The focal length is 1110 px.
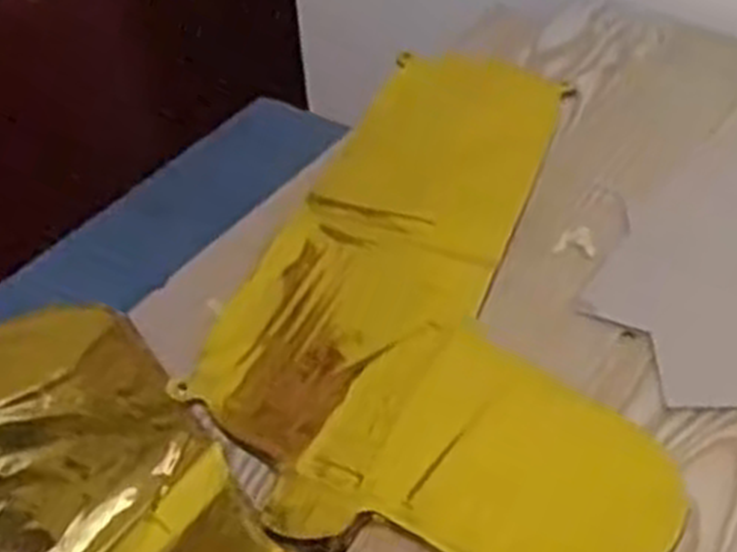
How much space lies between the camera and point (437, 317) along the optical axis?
591 mm

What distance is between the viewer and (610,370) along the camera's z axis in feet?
1.826

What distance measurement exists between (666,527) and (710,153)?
0.947ft

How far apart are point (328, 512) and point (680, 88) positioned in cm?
41.3

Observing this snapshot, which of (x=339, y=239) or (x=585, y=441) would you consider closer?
(x=585, y=441)

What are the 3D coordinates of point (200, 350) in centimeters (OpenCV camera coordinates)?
(-8.7, 3.9, 57.2)

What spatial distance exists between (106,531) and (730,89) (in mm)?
492

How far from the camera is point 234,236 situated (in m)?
0.639

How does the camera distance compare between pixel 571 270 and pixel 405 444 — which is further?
pixel 571 270

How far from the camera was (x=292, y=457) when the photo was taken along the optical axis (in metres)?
0.516

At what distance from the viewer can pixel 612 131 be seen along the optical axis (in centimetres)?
71.1

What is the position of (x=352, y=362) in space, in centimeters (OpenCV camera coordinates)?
(-0.8, 4.4, 56.4)

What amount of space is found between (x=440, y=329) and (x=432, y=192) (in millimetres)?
115

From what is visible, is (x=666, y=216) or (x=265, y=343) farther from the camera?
(x=666, y=216)

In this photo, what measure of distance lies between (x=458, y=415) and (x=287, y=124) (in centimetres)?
31.2

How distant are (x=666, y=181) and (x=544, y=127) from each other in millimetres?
92

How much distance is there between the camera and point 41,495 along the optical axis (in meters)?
0.509

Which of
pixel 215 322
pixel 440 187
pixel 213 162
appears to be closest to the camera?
pixel 215 322

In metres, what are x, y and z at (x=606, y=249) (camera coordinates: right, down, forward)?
(0.134, -0.015, 0.628)

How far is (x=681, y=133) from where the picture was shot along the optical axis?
2.297 ft

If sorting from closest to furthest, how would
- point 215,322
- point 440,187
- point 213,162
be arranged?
point 215,322 → point 440,187 → point 213,162

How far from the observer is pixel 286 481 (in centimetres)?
50.2

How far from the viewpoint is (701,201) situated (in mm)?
649
